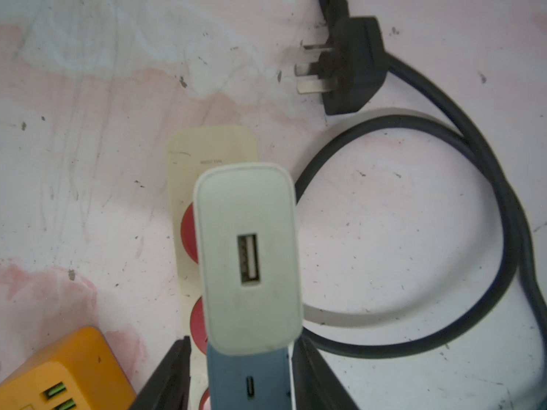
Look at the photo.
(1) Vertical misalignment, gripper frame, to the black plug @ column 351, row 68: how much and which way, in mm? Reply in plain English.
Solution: Just 93 mm up.
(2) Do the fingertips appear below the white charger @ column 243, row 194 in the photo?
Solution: Yes.
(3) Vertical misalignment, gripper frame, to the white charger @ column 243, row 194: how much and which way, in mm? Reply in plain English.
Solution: Just 64 mm up.
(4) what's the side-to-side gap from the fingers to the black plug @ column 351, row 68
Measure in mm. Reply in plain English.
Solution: 49 mm right, approximately.
